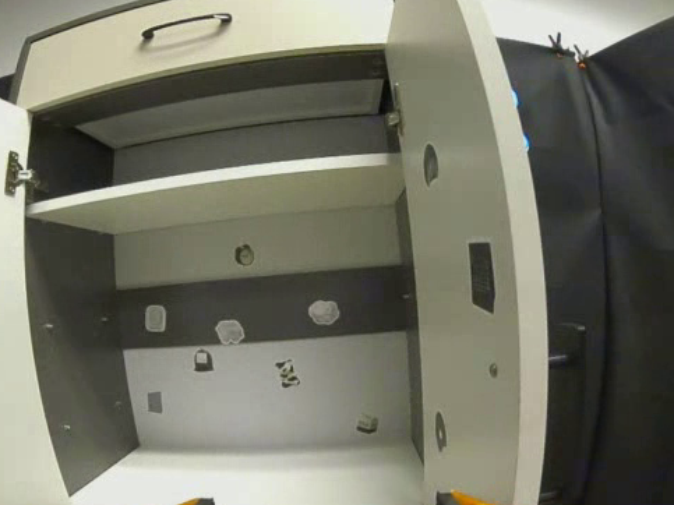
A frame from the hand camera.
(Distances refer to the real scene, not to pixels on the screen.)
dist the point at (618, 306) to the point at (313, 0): 0.994 m.
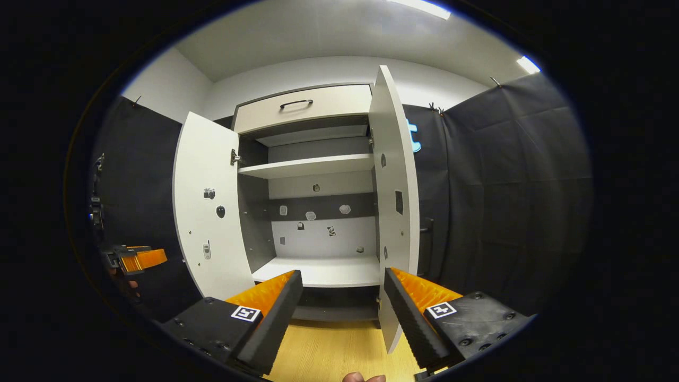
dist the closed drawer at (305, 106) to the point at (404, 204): 0.457 m.
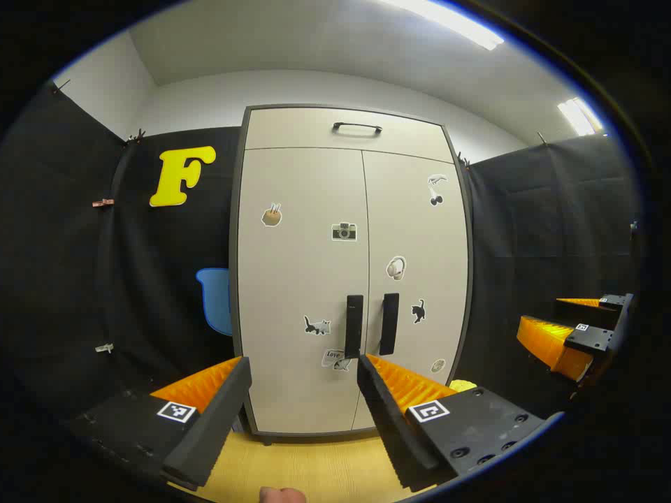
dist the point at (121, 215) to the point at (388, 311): 1.010 m.
